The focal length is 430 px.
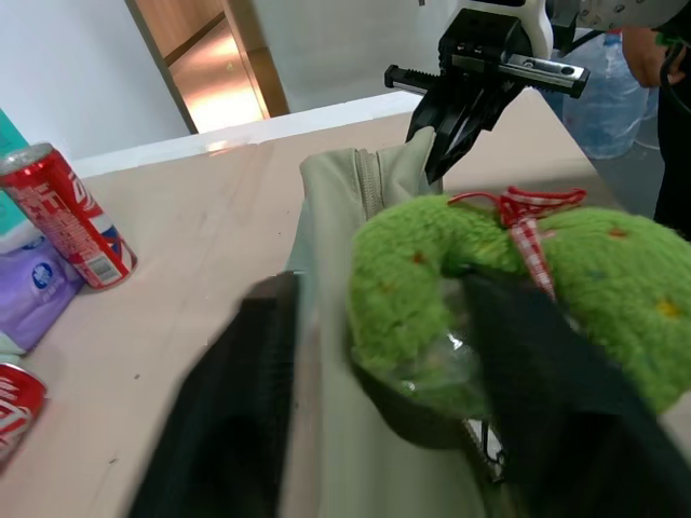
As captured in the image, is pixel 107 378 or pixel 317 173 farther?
pixel 107 378

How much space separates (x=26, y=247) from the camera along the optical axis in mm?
398

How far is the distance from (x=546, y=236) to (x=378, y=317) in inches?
1.77

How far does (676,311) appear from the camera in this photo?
8.2cm

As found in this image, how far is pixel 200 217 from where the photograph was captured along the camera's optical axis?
0.497 metres

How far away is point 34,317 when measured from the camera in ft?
1.230

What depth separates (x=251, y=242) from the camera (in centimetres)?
43.5

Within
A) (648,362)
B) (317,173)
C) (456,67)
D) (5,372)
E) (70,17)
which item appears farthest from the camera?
(70,17)

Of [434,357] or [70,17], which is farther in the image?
[70,17]

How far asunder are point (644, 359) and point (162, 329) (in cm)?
35.8

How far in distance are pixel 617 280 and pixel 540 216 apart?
27 millimetres

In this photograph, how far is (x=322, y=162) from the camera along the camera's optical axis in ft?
0.657

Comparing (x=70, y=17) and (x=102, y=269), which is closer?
(x=102, y=269)

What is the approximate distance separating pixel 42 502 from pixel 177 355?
0.121 meters

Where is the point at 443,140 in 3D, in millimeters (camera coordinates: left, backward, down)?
(-51, -221, -62)

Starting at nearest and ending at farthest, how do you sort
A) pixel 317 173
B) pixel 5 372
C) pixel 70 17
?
pixel 317 173 < pixel 5 372 < pixel 70 17

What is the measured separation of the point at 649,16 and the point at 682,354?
296 millimetres

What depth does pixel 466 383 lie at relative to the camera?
95mm

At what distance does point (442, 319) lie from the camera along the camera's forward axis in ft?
0.319

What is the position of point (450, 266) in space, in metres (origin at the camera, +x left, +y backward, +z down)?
(-0.026, -0.104, 0.001)

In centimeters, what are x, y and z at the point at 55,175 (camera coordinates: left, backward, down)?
(25.3, -36.5, -7.4)

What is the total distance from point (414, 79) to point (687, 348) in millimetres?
230

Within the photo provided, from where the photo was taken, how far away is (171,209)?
527 millimetres
